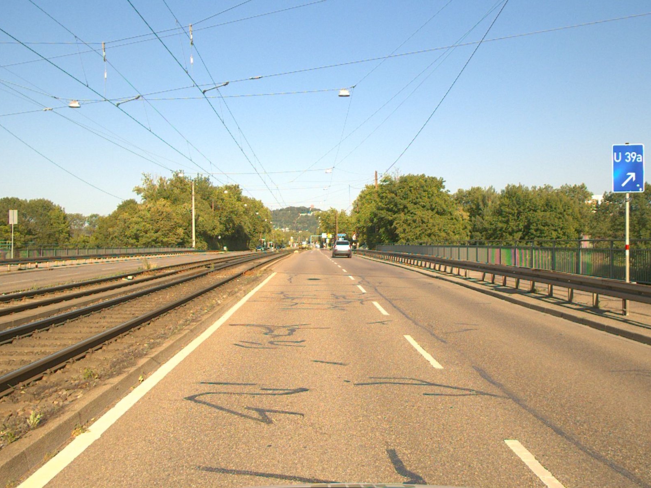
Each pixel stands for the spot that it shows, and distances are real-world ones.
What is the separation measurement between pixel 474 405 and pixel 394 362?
2287 mm

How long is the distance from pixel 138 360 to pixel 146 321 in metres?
3.74

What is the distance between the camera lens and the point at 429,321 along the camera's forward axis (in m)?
12.9

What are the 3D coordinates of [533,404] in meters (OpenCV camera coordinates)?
(2.02, 1.49, 6.37)

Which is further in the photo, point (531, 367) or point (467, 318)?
point (467, 318)

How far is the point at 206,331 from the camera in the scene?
442 inches

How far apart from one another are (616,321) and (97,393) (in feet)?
31.2

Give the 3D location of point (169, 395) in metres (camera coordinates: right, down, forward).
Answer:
(-1.55, 1.44, 6.53)

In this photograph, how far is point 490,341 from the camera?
10.3 meters

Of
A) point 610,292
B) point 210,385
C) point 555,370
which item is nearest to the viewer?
point 210,385

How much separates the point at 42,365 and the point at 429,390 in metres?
4.63

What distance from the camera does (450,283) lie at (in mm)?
23122

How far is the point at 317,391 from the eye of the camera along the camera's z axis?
22.4ft

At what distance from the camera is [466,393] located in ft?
22.5

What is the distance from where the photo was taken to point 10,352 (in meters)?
8.92

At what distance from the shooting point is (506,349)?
961 centimetres

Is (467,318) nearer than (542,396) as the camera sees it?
No

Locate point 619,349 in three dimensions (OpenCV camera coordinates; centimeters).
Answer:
(430, 147, 958)

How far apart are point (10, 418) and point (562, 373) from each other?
19.4 ft

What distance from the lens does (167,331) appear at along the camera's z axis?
1023 centimetres

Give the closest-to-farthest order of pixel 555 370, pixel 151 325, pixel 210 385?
pixel 210 385, pixel 555 370, pixel 151 325

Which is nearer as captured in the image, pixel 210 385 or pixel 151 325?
pixel 210 385

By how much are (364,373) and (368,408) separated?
1701 millimetres
